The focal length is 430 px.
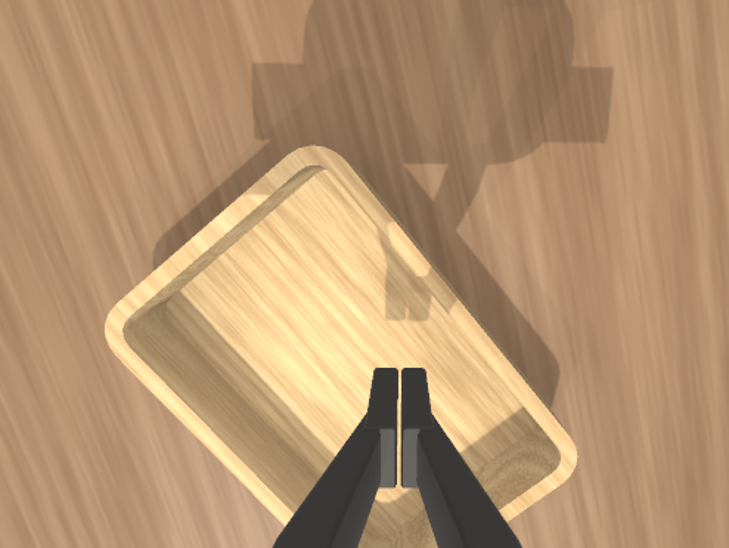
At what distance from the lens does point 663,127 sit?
14.7 cm

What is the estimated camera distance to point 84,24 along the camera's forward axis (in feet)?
0.522

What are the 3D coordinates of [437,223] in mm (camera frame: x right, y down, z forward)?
(29, -19, 161)

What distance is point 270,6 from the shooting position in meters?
0.152

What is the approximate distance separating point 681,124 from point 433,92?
0.093 meters

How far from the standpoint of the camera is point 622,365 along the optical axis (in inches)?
6.53

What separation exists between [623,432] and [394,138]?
0.154 metres

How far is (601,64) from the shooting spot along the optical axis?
14.5 cm

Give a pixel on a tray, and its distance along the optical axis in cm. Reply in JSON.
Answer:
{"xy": [315, 349], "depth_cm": 17.2}

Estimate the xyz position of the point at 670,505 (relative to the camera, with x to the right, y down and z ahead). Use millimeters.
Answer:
(135, 102, 176)

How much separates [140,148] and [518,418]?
18.0 cm

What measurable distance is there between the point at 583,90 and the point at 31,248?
21.7 cm

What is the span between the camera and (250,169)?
16.4 cm

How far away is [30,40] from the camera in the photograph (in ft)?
0.531

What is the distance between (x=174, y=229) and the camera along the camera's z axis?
6.72 inches
